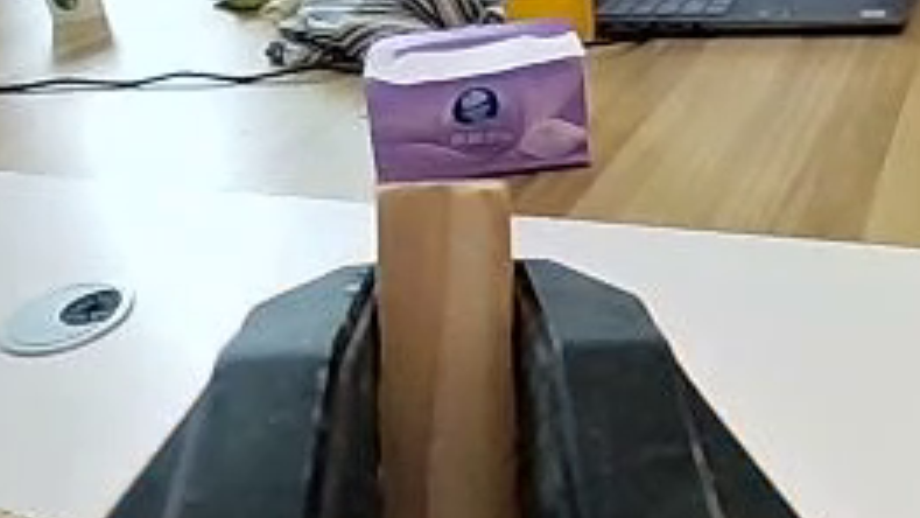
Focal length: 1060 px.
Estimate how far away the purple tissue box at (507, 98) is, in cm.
57.2
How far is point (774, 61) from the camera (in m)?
0.70
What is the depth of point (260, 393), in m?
0.08
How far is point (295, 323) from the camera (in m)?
0.09
